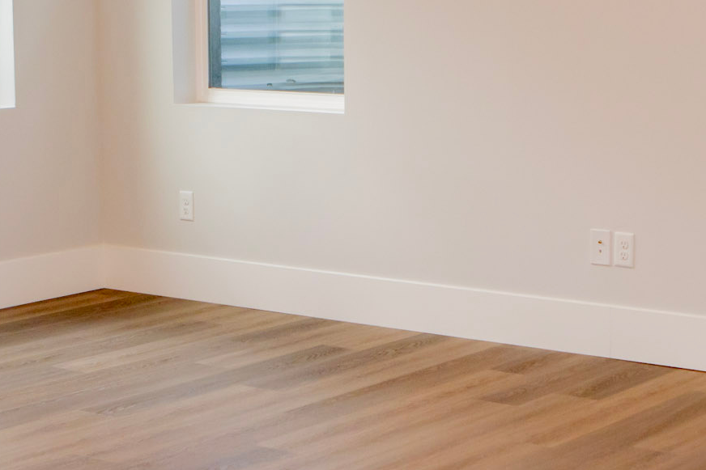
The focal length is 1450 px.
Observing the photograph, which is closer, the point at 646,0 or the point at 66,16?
the point at 646,0

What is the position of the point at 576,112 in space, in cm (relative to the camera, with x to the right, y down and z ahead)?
(79, -43, 507)

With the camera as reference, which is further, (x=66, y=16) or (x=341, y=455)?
(x=66, y=16)

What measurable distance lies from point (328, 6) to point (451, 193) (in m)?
0.93

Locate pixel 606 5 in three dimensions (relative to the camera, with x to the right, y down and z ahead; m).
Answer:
(0.87, -0.79, 4.94)

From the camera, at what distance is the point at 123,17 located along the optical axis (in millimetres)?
6218

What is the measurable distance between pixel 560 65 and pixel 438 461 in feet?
5.68

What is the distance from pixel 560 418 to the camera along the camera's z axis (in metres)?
4.34

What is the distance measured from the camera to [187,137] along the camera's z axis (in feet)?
20.0

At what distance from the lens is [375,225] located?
5614 mm

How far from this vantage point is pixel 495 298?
5327mm

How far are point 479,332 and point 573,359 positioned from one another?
1.44 ft

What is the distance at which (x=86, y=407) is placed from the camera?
4556 mm

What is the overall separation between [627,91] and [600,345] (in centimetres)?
90

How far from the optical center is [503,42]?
5207mm

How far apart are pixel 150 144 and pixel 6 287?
83cm

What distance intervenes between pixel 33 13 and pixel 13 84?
302mm

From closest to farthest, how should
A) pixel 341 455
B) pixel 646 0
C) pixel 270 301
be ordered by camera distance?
pixel 341 455 → pixel 646 0 → pixel 270 301

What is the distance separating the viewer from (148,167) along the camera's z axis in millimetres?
6245

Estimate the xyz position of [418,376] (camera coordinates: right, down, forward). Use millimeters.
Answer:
(221, 472, 4846)

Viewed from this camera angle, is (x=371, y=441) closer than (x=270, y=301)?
Yes

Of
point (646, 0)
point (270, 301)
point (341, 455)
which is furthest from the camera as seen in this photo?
point (270, 301)

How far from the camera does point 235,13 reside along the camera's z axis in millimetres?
6033
